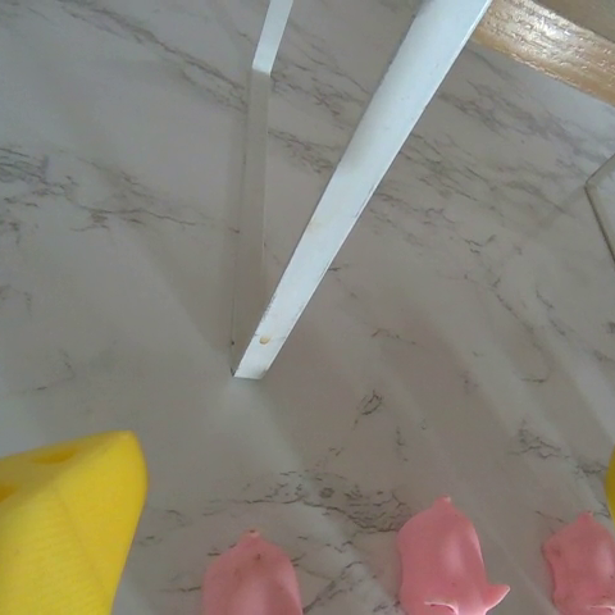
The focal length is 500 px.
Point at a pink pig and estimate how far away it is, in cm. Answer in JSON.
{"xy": [442, 564], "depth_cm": 17.4}
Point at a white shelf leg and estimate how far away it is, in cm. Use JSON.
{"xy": [442, 26], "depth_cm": 8.9}
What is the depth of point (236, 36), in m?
0.315
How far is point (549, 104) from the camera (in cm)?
47.9
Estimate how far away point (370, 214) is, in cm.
28.6
